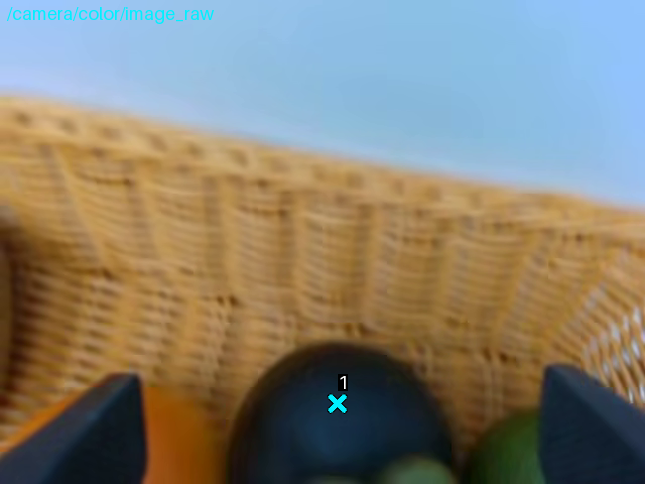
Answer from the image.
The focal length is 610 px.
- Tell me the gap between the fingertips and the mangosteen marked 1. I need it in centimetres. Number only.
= 5
